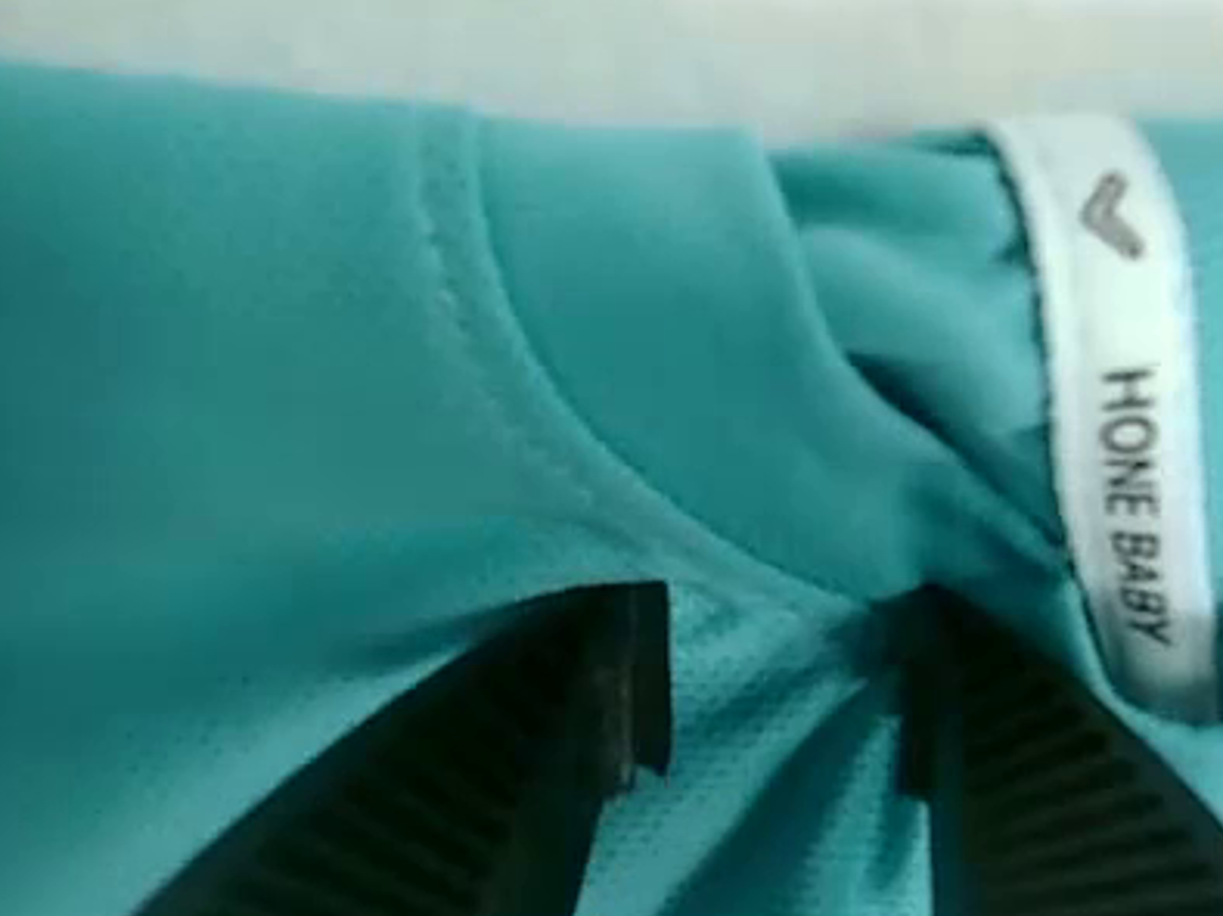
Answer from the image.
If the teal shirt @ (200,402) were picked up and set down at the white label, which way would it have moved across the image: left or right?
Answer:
right
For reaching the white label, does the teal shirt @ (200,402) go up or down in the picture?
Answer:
up
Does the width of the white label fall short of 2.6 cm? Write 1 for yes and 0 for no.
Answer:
1
